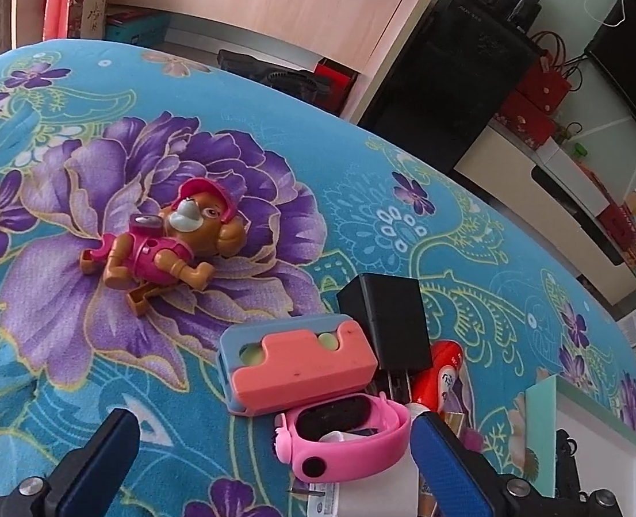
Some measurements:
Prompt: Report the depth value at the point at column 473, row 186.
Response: 1393 millimeters.

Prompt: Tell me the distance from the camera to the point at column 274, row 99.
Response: 318 millimeters.

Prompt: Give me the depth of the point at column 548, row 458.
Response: 165 millimeters.

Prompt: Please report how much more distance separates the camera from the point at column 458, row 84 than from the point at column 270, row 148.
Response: 739 millimeters.

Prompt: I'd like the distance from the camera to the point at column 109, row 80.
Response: 248 millimeters.

